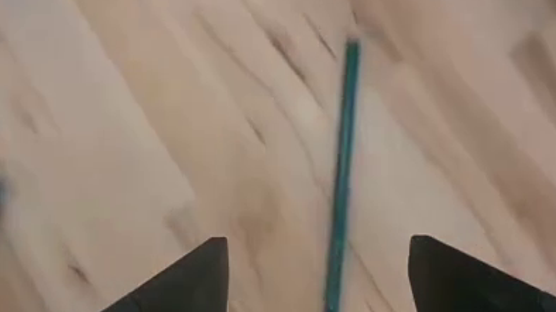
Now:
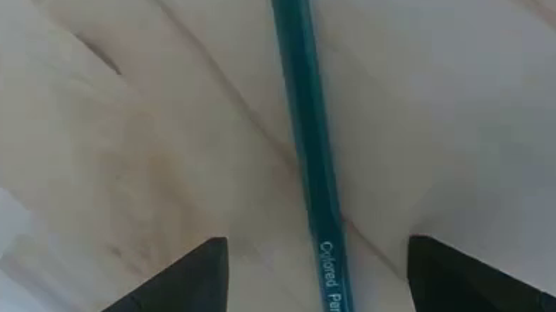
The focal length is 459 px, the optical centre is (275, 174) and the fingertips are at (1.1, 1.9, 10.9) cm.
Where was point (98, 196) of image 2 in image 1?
[234, 194]
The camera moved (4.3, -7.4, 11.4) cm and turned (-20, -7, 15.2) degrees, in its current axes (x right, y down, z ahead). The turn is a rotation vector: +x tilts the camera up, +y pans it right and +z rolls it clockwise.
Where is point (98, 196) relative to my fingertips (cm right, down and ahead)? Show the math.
Match in image 1: (234, 194)
Lens distortion: small
Corrected for the turn = (234, 194) rotated by (20, 7, -15.2) degrees = (275, 34)
Parallax in x = 275 - 98 = 177 px
Pixels from centre = 275 - 275 = 0 px
Depth = (focal length * move right - pixels from centre * move ahead) / parallax = (459 * 4.3 - 0 * 11.4) / 177 = (1973.7 - 0) / 177 = 1973.7 / 177 = 11.2 cm
Right of the camera = (x - centre x) * depth / focal length = (98 - 275) * 11.2 / 459 = -4.3 cm
Down from the camera = (y - centre y) * depth / focal length = (196 - 174) * 11.2 / 459 = 0.5 cm
Offset = (right, down, depth) - fingertips = (-4.3, 0.5, 11.2) - (1.1, 1.9, 10.9) = (-5.4, -1.4, 0.3) cm
Would closing now pinch that exact spot? no
